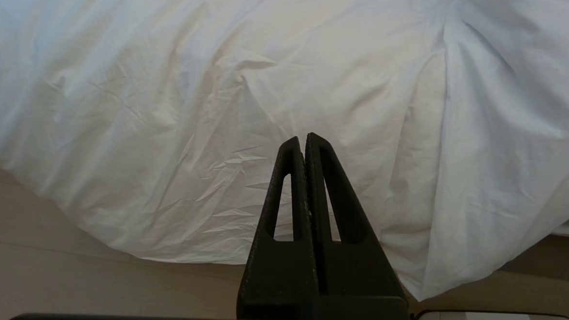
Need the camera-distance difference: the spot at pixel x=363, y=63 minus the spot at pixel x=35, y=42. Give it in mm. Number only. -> -70
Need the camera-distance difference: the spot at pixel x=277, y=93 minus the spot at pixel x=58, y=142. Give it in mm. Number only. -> -90
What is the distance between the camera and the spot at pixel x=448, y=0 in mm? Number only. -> 506
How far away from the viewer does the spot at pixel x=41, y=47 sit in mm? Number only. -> 485
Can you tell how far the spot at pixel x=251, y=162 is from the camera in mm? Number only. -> 467
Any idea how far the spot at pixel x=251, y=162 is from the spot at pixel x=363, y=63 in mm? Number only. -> 208
